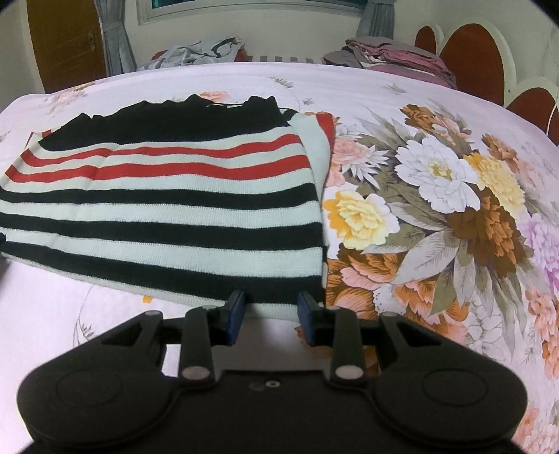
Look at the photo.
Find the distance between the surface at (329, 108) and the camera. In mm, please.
341 millimeters from the camera.
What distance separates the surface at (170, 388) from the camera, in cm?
It's roughly 4.8 centimeters from the lens.
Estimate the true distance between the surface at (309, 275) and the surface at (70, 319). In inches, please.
I'd say 7.0 inches.
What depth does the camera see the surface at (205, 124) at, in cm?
It's about 28.0 centimeters away.
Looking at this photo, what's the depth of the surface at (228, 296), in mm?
Roughly 160 millimeters.
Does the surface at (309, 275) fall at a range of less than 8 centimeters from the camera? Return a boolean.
false
